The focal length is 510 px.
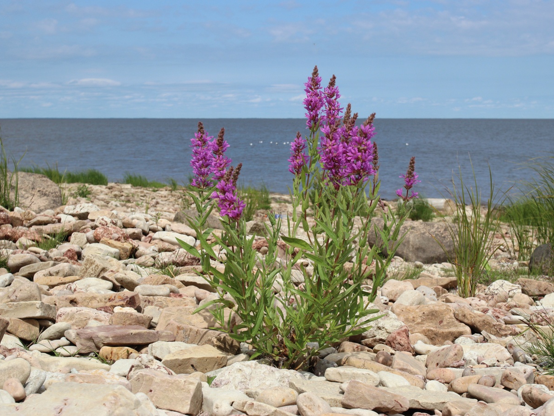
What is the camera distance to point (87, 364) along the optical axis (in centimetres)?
306

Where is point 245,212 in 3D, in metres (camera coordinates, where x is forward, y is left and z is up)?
(9.32, 0.57, -0.09)

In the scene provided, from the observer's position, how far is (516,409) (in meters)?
2.59

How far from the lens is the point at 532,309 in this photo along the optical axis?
15.8 ft

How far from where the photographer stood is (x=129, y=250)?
6143mm

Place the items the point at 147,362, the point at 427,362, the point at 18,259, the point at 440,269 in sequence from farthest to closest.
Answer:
1. the point at 440,269
2. the point at 18,259
3. the point at 427,362
4. the point at 147,362

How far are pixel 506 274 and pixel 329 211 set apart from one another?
4.32m

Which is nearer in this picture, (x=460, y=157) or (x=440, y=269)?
(x=440, y=269)

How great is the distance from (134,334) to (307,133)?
1.86 m

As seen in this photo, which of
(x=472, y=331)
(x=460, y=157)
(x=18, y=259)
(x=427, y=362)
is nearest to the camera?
(x=427, y=362)

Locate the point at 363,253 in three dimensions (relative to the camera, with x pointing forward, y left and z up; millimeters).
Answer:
(3018, -512, -266)

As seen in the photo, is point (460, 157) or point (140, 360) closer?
point (140, 360)

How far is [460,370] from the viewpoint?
3459mm

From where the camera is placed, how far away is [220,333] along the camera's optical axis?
357 centimetres

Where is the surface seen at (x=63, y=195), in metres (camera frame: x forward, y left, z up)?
(9.37, 3.88, 0.23)

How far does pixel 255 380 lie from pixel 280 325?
0.41m

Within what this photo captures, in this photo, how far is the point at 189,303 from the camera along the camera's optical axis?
4.16 meters

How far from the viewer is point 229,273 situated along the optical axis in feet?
10.5

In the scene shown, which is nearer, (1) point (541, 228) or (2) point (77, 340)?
(2) point (77, 340)

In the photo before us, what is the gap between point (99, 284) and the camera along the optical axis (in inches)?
185

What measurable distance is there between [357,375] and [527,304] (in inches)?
117

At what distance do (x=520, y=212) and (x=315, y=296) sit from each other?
6.74m

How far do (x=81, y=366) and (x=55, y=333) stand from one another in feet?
1.89
